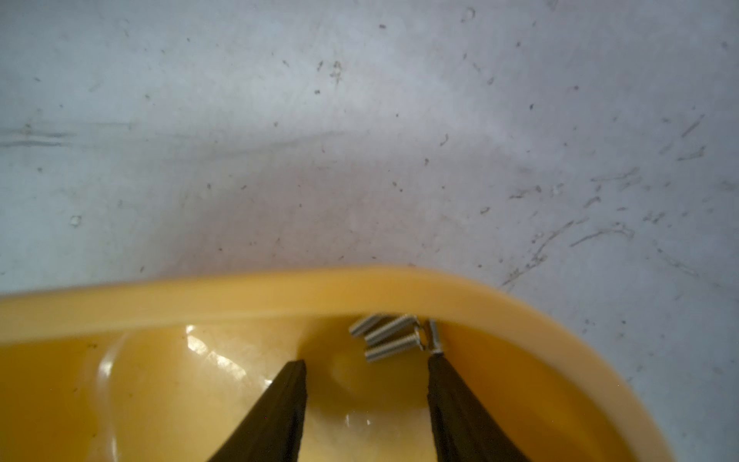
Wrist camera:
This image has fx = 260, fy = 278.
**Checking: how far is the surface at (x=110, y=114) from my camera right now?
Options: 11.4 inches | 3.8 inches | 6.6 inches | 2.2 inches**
3.8 inches

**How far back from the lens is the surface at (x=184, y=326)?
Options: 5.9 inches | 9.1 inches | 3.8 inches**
3.8 inches

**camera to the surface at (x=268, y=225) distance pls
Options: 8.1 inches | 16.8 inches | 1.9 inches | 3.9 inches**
3.9 inches

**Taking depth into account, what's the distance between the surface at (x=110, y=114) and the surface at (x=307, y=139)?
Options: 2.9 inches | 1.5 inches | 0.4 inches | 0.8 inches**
2.9 inches

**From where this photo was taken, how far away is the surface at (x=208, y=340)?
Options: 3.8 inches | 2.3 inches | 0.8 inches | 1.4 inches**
3.8 inches

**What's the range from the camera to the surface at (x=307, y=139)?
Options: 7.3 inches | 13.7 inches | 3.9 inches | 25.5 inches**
3.9 inches

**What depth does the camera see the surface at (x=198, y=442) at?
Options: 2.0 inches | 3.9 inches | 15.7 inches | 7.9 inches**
3.9 inches

